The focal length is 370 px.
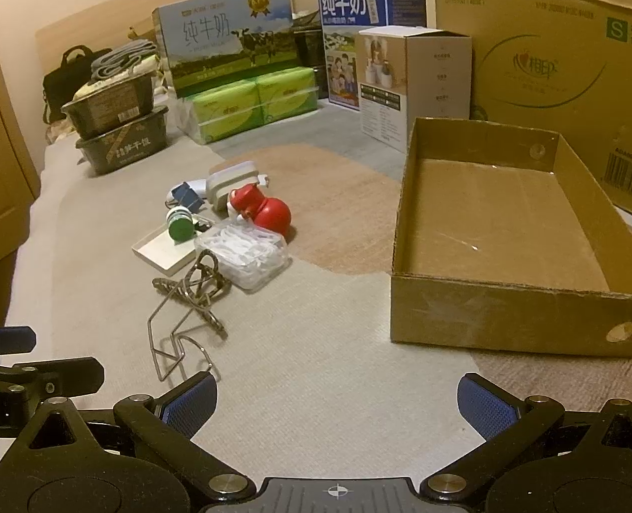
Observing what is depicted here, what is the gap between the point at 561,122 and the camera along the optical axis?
1.349 feet

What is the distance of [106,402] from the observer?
25.2 cm

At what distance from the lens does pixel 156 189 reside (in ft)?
1.809

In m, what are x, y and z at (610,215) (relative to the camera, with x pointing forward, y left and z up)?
(0.278, -0.283, 0.046)

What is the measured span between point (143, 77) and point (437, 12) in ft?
1.801

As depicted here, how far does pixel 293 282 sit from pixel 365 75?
1.273 ft

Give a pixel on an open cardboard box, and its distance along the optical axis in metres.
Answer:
[513,311], 0.220 metres

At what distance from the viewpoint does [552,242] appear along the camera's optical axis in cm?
33.6

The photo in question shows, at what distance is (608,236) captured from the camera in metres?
0.282

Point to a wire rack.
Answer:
(178,336)

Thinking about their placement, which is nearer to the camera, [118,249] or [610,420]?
[610,420]

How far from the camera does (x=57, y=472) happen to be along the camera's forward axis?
48 millimetres

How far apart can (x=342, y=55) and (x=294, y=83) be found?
0.374 feet

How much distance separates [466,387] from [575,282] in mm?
256

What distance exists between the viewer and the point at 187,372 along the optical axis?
0.271m

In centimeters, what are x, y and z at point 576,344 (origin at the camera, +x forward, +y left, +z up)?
(22.0, -19.0, -6.1)

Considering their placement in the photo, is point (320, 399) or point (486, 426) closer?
point (486, 426)

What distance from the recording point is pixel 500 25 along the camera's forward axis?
1.370 ft

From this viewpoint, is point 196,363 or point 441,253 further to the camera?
point 441,253
